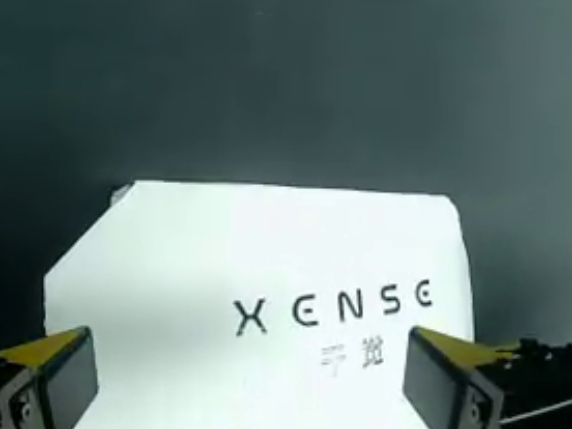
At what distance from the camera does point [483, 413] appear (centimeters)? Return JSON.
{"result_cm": 7}

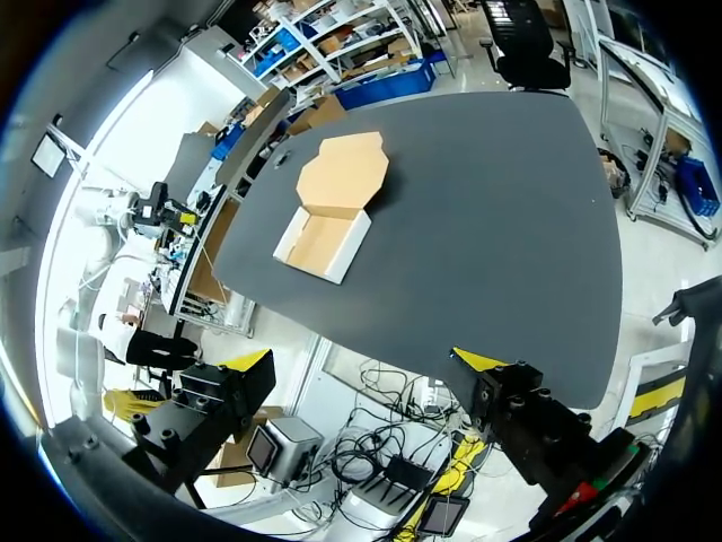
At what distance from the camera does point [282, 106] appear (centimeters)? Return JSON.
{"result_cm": 204}

